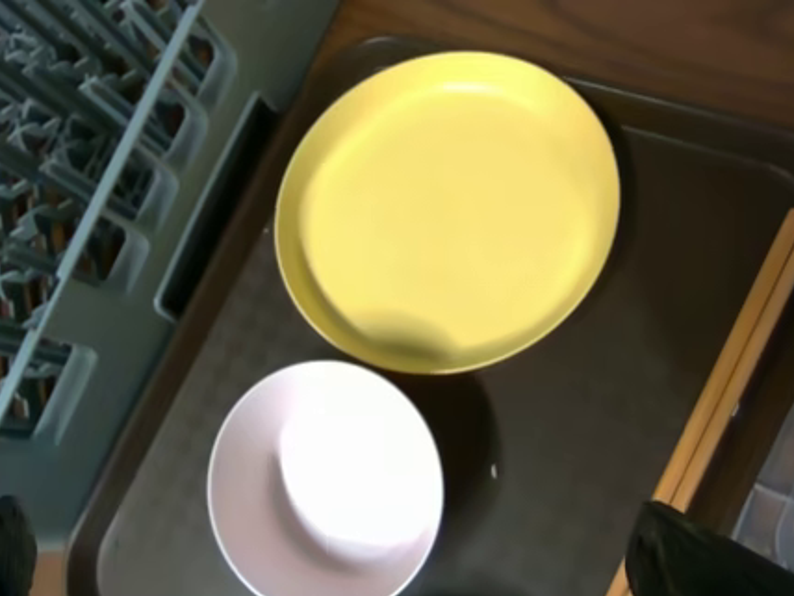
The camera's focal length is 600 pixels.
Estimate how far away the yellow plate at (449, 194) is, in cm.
32.6
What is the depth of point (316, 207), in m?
0.36
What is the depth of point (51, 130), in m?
0.45
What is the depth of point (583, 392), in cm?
29.7
